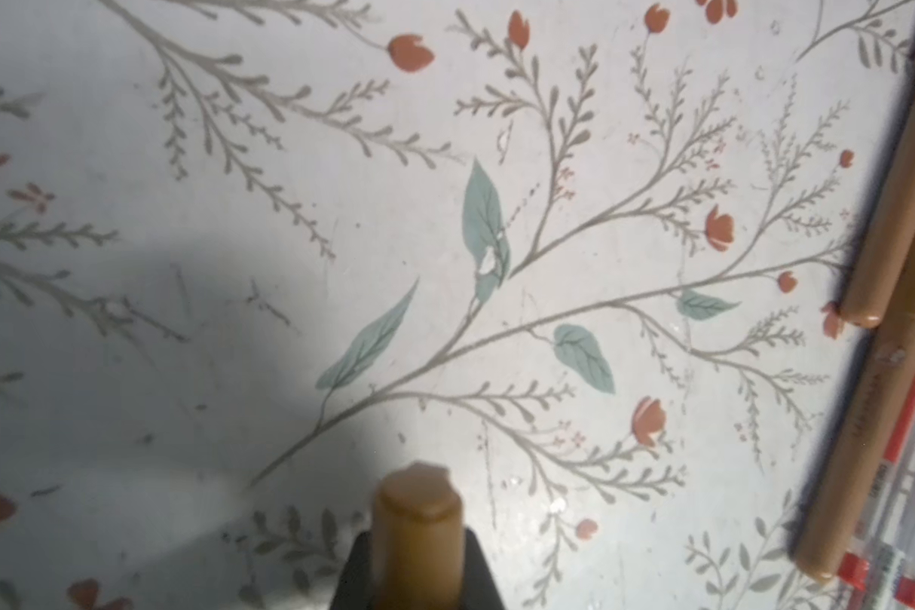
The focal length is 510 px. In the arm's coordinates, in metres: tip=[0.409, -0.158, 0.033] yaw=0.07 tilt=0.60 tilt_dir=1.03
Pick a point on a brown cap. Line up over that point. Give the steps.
Brown cap: pixel (415, 505)
Spot straight below the gripper: (389, 525)
Gap right in the picture ≈ -0.009 m (measured parallel to the ground, though from here the point appears right of the landing spot)
Gap up in the picture ≈ 0.020 m
Picture right, in the arm's axes = (cos(yaw), sin(yaw)) = (cos(0.07), sin(0.07)) = (0.998, 0.070)
Picture up, in the arm's axes = (-sin(yaw), cos(yaw)) = (-0.070, 0.998)
Move = gap right × picture right + gap up × picture up = -0.009 × (0.998, 0.070) + 0.020 × (-0.070, 0.998) = (-0.010, 0.019) m
Goal = tip + move = (0.409, -0.158) + (-0.010, 0.019) = (0.399, -0.139) m
Distance to move = √((-0.010)² + 0.019²) = 0.021 m
Lined up before moving (within 0.02 m)? 0.021 ≥ 0.02, so no
